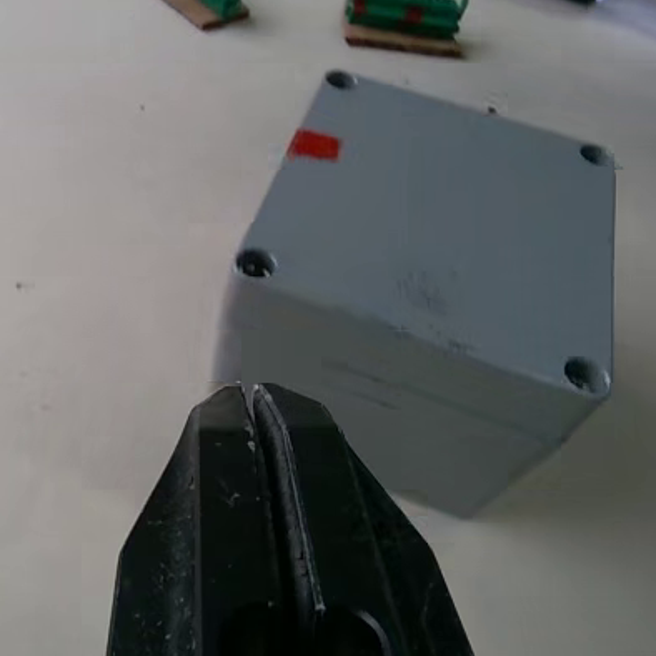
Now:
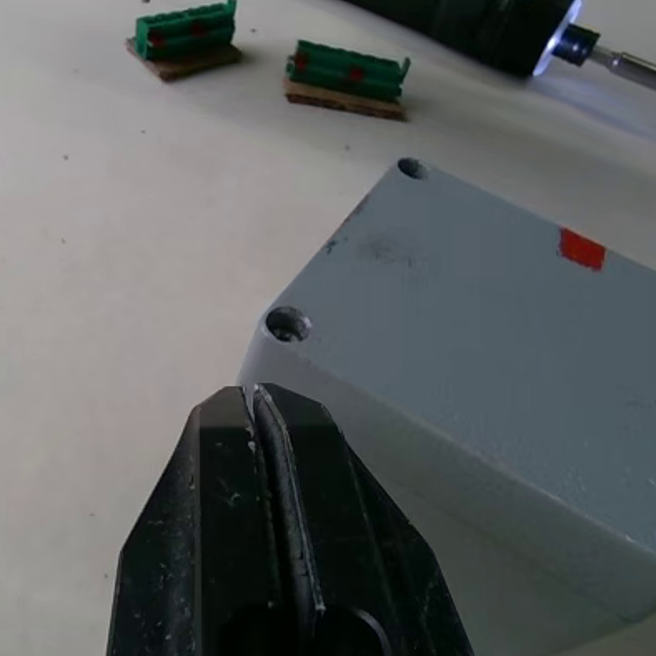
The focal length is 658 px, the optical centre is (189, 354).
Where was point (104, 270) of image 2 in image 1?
[185, 215]
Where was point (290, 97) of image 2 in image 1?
[349, 41]
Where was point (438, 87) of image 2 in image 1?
[496, 21]
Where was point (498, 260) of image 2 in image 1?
[555, 189]
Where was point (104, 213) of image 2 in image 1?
[180, 162]
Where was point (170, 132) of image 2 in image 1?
[236, 81]
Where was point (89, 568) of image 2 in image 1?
hidden
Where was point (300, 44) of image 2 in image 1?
out of view
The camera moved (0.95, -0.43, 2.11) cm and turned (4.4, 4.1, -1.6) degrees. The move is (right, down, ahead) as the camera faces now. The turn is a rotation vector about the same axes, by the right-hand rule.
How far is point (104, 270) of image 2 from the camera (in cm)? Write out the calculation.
In image 1: (185, 215)
Lens distortion: small
Without the rotation = (185, 215) rotated by (-4.4, -4.1, 1.6) degrees = (141, 266)
Disparity in x = 141 − 104 = 37 px
Pixels from centre = 141 − 189 = -48 px
Depth = (focal length × move right − pixels from centre × move ahead) ÷ disparity = (658 × 0.95 − (-48) × 2.11) ÷ 37 = (625.1 − (-101.28)) ÷ 37 = 726.38 ÷ 37 = 19.6 cm
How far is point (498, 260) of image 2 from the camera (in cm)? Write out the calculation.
In image 1: (555, 189)
Lens distortion: small
Without the rotation = (555, 189) rotated by (-4.4, -4.1, 1.6) degrees = (494, 256)
Disparity in x = 494 − 498 = -4 px, too small to triangulate
Estimated depth ≈ 13.2 cm
